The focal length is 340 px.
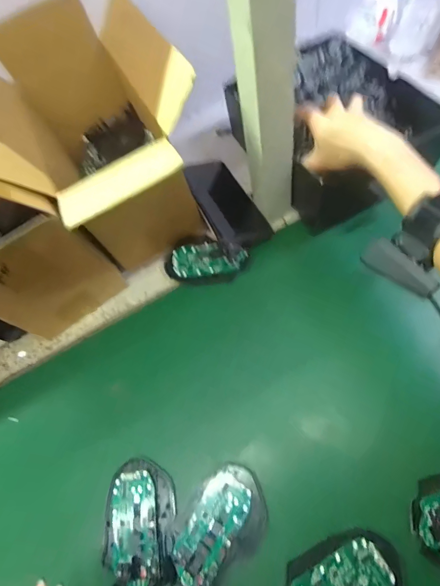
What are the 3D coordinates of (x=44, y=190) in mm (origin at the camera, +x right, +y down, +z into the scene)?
(-168, -99, 325)

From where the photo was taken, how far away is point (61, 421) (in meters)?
0.509

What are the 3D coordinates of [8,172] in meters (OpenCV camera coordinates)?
(-0.190, -0.109, 0.304)

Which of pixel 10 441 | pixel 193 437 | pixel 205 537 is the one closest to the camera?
pixel 205 537

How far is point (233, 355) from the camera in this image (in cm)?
56.9

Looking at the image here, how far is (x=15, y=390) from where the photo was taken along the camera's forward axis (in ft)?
1.577

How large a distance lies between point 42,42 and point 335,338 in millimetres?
559

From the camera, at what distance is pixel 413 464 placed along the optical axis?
401 mm

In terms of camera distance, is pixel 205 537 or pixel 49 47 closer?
pixel 205 537

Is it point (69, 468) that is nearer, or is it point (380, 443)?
point (380, 443)

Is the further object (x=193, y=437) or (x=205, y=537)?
(x=193, y=437)

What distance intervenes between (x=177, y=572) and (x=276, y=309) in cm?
34.6

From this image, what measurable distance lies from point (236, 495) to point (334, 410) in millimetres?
198

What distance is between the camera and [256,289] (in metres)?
0.561

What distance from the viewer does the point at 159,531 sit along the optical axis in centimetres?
36.8

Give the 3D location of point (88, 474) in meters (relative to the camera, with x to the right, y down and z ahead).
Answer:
(-0.193, 0.265, 0.520)

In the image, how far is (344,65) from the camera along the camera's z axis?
0.464 meters

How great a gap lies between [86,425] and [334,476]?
1.174 ft

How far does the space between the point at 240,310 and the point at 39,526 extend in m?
0.411

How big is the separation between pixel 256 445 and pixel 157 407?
0.166 m

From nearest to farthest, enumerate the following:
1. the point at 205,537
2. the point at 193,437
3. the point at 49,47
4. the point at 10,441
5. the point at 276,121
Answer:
the point at 276,121, the point at 205,537, the point at 49,47, the point at 10,441, the point at 193,437

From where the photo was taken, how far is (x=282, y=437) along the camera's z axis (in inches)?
20.58

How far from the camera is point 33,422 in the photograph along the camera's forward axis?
493mm
